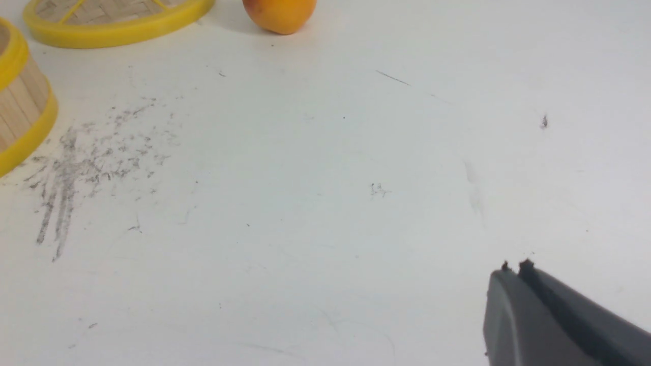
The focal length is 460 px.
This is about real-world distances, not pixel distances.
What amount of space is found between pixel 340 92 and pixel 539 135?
0.17 m

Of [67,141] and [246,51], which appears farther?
[246,51]

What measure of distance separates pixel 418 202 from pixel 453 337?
97 mm

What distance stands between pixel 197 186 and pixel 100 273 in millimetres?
85

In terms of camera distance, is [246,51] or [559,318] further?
[246,51]

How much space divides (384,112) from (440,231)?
0.13 meters

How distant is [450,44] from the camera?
45.8cm

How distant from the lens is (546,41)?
0.45 meters

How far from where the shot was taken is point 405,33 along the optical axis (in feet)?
1.57

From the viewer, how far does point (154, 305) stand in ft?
0.84

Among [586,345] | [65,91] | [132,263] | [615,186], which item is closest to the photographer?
[586,345]

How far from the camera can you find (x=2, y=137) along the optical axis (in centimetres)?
34.0

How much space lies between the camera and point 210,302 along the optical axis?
0.839 feet

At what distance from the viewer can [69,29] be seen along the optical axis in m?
0.49

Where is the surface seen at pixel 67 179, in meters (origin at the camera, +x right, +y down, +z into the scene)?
(-0.196, -0.009, 0.339)

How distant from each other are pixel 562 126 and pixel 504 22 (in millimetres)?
186

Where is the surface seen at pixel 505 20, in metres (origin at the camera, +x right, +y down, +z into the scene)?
(0.181, -0.182, 0.491)

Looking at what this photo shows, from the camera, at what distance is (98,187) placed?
0.33 meters

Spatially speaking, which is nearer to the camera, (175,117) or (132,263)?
(132,263)

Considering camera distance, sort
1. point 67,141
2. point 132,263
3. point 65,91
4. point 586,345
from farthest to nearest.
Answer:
point 65,91 > point 67,141 > point 132,263 > point 586,345

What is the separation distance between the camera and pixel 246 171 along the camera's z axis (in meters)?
0.34

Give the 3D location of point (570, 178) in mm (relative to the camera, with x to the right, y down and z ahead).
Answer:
(158, -9, 311)

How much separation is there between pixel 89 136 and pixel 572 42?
44.5 cm
